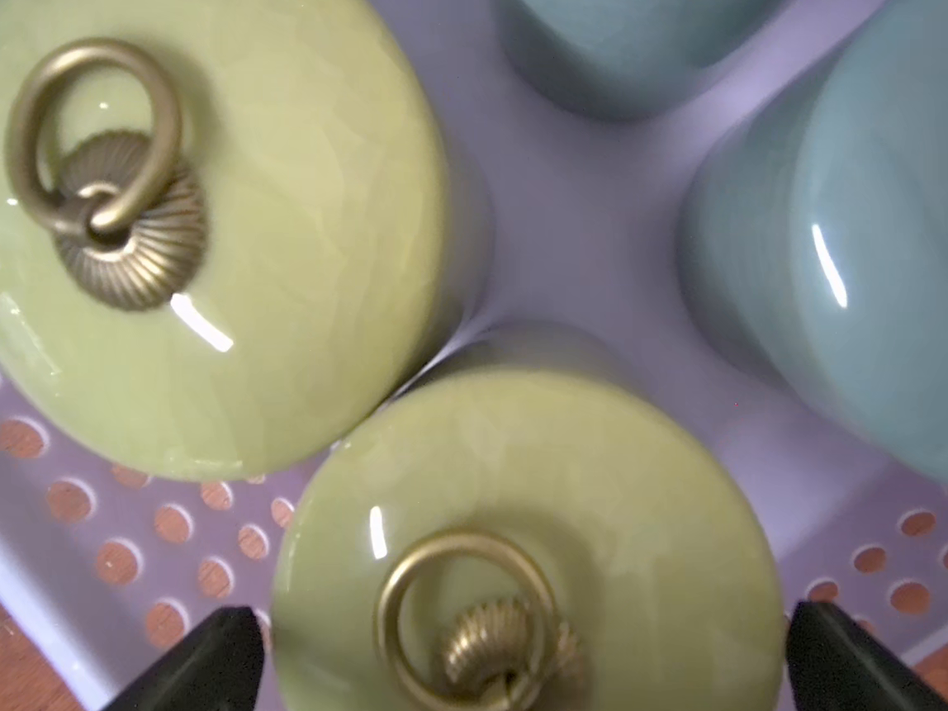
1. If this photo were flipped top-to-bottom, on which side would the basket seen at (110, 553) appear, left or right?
left
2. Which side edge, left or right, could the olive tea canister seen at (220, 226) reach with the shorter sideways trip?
left
